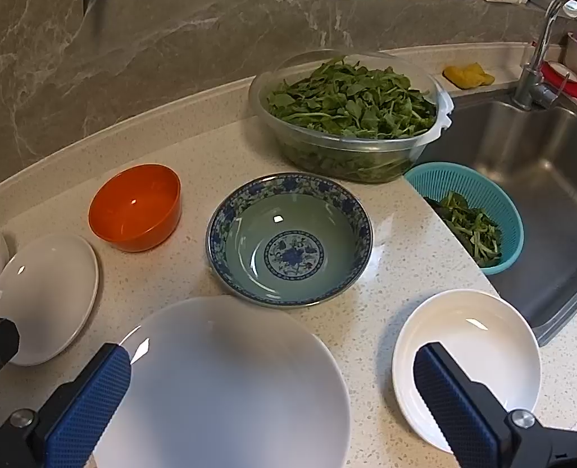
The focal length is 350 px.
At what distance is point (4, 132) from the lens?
0.326m

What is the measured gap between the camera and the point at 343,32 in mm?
472

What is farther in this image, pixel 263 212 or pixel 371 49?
pixel 371 49

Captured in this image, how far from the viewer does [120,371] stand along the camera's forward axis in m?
0.099

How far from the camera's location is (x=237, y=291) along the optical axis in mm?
271

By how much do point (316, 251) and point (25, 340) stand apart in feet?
1.107

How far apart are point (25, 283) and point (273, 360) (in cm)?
31.7

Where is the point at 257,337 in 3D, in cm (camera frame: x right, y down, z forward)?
(-2.7, 9.1, 29.3)

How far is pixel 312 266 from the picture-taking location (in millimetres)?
330

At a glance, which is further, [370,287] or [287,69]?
[287,69]

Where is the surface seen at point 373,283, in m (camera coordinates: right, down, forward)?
(0.082, 0.047, 0.325)

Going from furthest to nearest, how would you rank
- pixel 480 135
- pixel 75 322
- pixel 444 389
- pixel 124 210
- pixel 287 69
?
pixel 480 135
pixel 287 69
pixel 124 210
pixel 75 322
pixel 444 389

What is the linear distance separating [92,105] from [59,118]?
49 mm

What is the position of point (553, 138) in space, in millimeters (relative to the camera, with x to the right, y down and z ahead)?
(782, -288, 772)

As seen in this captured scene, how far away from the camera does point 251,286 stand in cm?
31.7

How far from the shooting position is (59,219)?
398 millimetres

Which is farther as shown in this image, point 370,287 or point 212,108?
point 212,108

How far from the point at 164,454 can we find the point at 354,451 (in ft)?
0.506

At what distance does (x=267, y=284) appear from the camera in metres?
0.322

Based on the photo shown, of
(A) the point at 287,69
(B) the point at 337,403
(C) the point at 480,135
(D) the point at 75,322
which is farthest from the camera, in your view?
(C) the point at 480,135

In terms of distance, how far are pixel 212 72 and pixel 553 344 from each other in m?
0.530

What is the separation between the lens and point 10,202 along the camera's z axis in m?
0.387

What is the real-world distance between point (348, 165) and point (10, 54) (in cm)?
42.4
